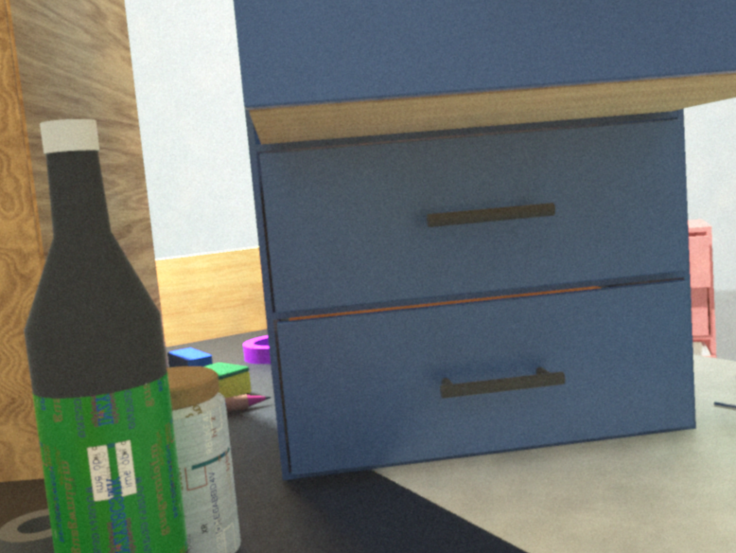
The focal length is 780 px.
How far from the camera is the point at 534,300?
2.233 feet

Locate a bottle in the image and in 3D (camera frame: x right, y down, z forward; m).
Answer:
(99,376), at (-0.146, 0.054, 0.424)

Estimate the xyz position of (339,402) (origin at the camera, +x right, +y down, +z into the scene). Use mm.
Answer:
(-25, 109, 671)

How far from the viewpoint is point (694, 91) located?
502 mm

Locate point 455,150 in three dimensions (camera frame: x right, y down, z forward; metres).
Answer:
(0.074, -0.107, 0.659)

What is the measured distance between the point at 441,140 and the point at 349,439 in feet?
0.881

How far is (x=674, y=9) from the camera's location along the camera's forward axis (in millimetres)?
400

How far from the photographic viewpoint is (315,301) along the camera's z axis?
65.9 cm

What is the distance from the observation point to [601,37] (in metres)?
0.397

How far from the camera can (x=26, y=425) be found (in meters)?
0.739

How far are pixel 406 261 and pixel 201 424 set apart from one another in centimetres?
23.5

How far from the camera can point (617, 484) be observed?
61.4cm

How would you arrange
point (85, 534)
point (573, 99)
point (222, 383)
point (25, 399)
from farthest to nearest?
point (222, 383)
point (25, 399)
point (573, 99)
point (85, 534)

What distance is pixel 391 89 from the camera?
1.272ft

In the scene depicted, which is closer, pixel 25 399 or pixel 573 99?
pixel 573 99

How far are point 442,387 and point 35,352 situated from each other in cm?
33.1

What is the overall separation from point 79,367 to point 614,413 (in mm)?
476

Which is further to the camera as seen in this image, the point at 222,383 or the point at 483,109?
the point at 222,383
